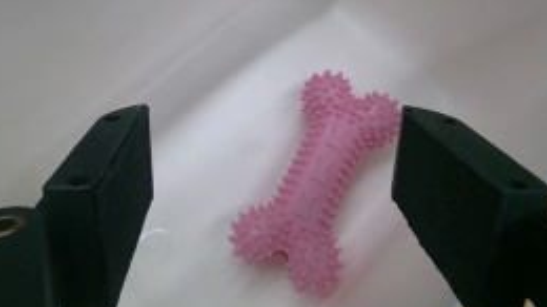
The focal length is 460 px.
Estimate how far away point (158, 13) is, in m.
0.255
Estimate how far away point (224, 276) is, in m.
0.243
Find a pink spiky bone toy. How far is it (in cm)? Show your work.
Position in the image: (282, 226)
Opposite edges: (285, 254), (359, 98)
Size in pixels = √((359 − 285)² + (254 − 98)²) = 173 px
True size ≈ 9.2 cm
Distance = focal length × true size / size in pixels = 460 × 9.2 / 173 = 24.5 cm
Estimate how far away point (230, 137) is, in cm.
27.4
